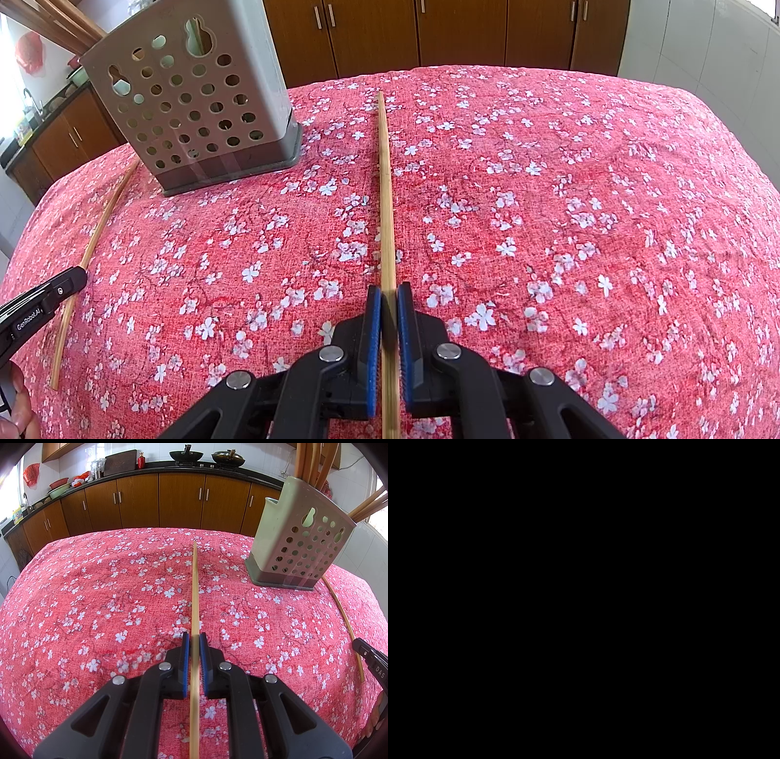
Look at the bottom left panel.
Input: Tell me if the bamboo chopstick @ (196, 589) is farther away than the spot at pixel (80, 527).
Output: No.
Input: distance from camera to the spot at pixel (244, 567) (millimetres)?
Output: 207mm.
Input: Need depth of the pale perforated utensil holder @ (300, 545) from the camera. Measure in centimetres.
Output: 13.2cm.
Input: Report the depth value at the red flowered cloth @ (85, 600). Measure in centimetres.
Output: 14.4cm.
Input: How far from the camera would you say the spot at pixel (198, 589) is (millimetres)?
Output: 169mm.
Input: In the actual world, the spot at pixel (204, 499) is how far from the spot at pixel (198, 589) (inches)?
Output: 47.8in.
